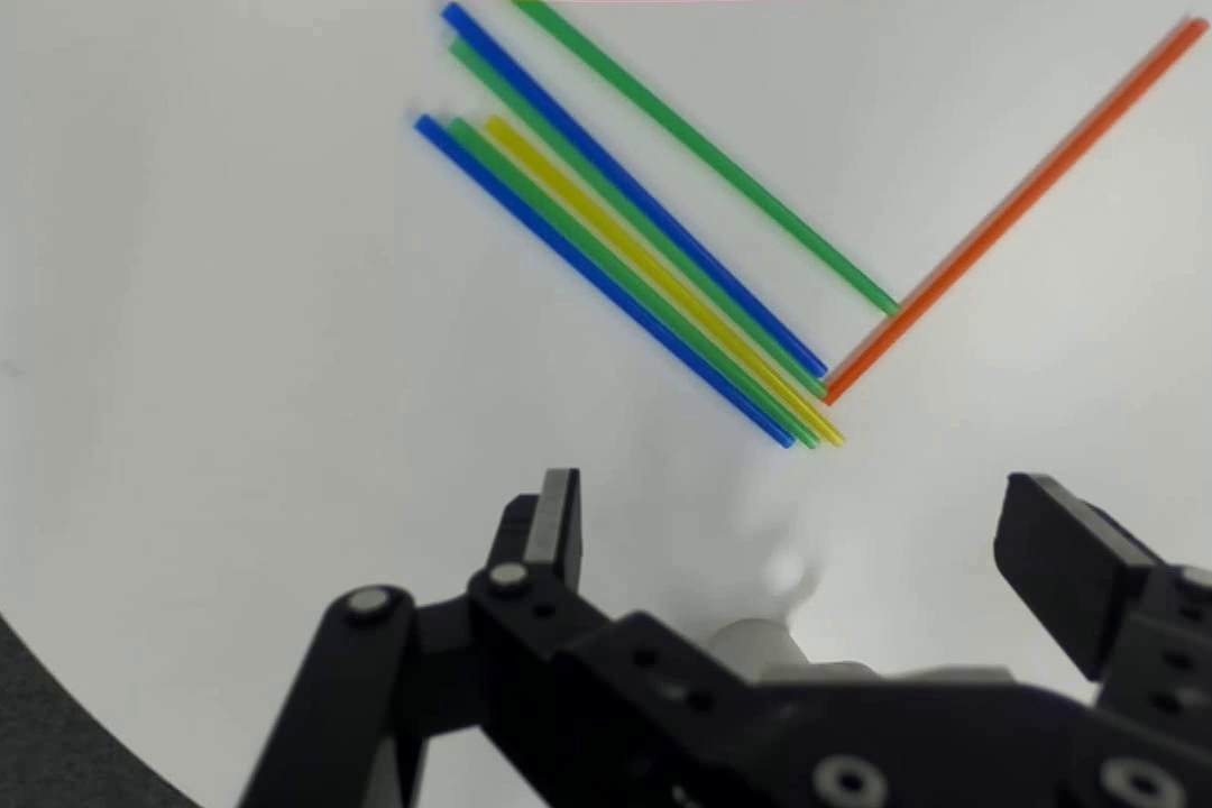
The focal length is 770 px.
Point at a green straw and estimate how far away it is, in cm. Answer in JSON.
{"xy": [462, 52], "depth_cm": 32.8}
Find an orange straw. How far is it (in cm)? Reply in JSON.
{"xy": [921, 301], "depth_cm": 40.9}
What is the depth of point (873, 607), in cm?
49.8
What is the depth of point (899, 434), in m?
0.444
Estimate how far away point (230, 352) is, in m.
0.367
